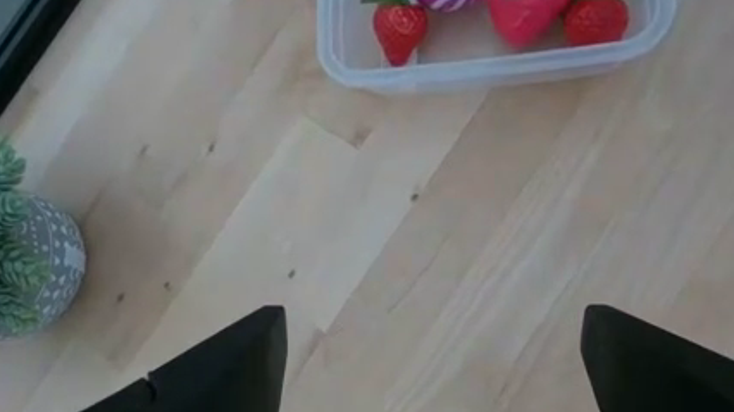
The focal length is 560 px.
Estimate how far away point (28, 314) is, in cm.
29.1
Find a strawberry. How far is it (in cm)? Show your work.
Pixel: (402, 23)
Opposite edges: (374, 30), (420, 7)
Apparent span = sqrt((420 - 374)^2 + (30 - 7)^2) = 51 px
Physical span: about 2.9 cm
Distance = focal length * physical span / apparent span = 560 * 2.9 / 51 = 31.8 cm
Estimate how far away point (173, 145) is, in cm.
36.6
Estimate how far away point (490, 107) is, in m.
0.318
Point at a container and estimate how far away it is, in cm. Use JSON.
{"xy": [471, 66], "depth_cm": 27.3}
